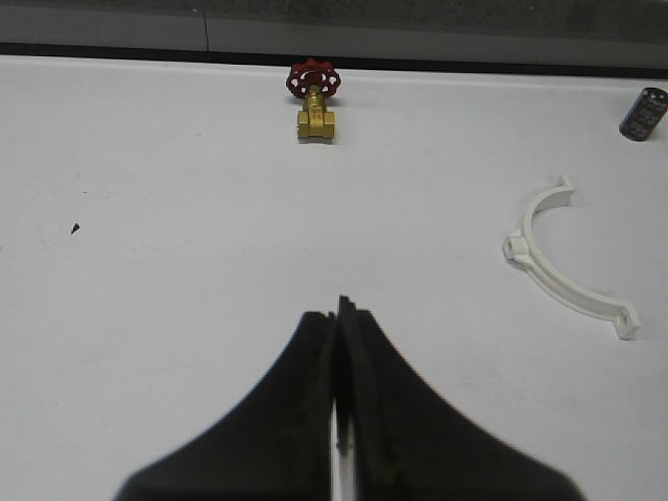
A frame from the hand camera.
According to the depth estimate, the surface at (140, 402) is 31.2 centimetres from the camera.
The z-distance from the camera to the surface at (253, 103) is 51.2 centimetres.
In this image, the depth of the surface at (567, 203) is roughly 45.5 centimetres.
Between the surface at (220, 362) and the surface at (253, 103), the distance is 27.7 centimetres.
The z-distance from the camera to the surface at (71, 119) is 47.0 centimetres.
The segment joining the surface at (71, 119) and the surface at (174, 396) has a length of 29.1 centimetres.
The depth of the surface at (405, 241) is 41.4 centimetres.
